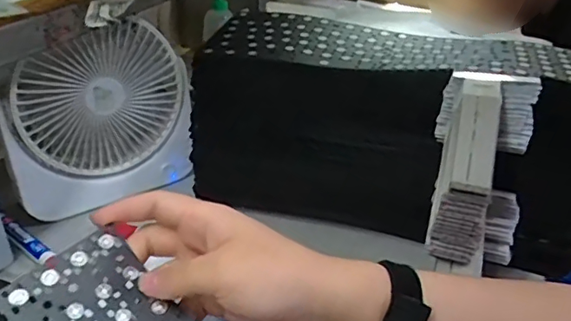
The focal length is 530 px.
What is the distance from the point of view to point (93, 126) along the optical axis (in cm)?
52.9

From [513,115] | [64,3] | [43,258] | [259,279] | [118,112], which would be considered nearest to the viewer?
[259,279]

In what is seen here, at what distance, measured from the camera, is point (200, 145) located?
0.551 metres

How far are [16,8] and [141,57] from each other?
21.6 centimetres

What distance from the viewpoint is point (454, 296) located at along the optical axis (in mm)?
337

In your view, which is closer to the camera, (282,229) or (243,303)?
(243,303)

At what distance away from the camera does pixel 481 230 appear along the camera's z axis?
39.7cm

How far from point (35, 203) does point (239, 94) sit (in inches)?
9.02

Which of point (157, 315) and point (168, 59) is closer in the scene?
point (157, 315)

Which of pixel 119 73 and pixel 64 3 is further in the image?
pixel 119 73

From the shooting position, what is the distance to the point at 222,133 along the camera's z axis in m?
0.540

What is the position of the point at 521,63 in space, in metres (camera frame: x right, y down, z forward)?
(0.206, -0.084, 0.464)

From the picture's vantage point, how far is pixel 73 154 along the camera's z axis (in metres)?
0.530

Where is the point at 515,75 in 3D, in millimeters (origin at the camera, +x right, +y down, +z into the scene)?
(189, -69, 437)

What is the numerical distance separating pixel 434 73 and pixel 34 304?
0.347 meters

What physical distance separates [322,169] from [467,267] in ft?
0.556

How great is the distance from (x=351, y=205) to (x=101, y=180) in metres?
0.259

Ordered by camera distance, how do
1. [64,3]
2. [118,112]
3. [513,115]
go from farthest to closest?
1. [118,112]
2. [513,115]
3. [64,3]

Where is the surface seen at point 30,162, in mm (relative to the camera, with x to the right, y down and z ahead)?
(-245, 2, 512)

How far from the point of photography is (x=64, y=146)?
524 millimetres

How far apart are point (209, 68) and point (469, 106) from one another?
0.248 meters

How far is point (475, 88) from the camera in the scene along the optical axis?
425mm

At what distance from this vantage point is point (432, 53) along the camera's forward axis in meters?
0.499
